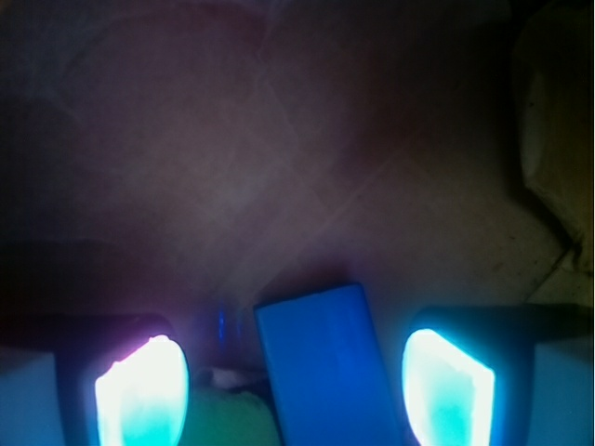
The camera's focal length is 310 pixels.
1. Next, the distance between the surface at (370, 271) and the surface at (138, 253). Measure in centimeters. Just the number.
7.3
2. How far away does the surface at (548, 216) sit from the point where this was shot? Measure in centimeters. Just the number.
9.7
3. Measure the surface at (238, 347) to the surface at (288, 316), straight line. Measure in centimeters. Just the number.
2.4
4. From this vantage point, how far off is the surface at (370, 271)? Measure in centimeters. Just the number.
9.7
